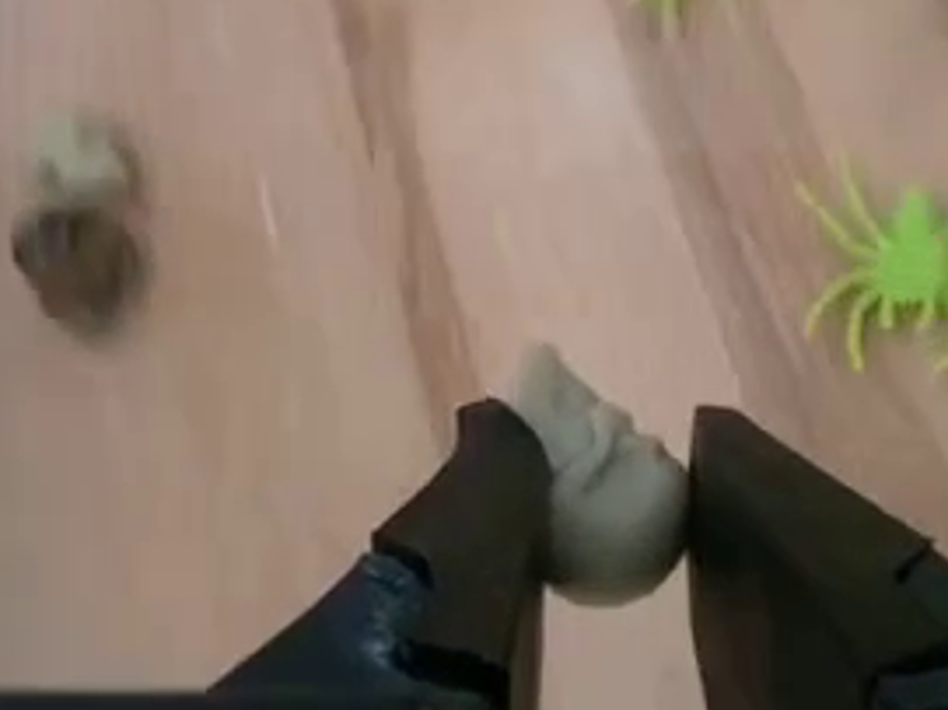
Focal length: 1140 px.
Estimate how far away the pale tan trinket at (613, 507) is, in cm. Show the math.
Actual span ≈ 2.0 cm
Opposite edges: (585, 382), (634, 597)
Span in pixels = sqrt((634 - 585)^2 + (597 - 382)^2) = 221 px
Depth = focal length * actual span / span in pixels = 1140 * 2.0 / 221 = 10.3 cm
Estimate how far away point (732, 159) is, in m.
0.166
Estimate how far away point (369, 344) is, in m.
0.187
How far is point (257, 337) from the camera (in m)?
0.198
